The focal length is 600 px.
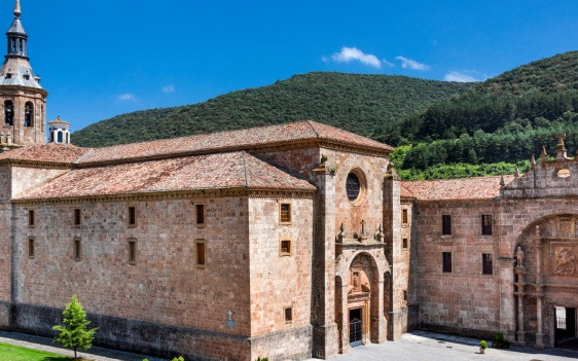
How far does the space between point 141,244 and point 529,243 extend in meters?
23.4

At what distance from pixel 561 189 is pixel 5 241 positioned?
3689 centimetres

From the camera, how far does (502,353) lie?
3461cm

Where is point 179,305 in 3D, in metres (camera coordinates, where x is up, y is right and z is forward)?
(-6.80, -5.94, 31.98)

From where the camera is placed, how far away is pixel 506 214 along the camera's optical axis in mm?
37150

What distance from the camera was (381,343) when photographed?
36750 mm

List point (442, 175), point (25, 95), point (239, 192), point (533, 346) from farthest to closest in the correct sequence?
point (442, 175), point (25, 95), point (533, 346), point (239, 192)

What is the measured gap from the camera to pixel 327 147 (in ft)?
113

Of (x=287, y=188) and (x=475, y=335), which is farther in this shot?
(x=475, y=335)

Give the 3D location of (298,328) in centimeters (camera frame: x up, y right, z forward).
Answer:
(-798, 52, 3188)

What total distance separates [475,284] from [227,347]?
17554 millimetres

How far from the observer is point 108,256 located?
3600cm

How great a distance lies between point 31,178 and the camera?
4298 centimetres

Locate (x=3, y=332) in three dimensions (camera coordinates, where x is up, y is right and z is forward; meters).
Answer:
(-10.62, -19.92, 40.79)

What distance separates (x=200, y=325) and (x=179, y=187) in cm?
751

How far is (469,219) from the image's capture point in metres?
38.9

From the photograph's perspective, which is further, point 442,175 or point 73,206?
point 442,175

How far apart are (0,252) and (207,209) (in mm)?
20112

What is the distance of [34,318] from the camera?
40.1 meters

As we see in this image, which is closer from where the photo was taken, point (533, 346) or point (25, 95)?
point (533, 346)

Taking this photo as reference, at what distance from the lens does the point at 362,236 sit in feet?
117

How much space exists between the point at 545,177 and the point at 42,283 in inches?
1295

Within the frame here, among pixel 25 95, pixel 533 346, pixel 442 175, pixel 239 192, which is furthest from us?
pixel 442 175
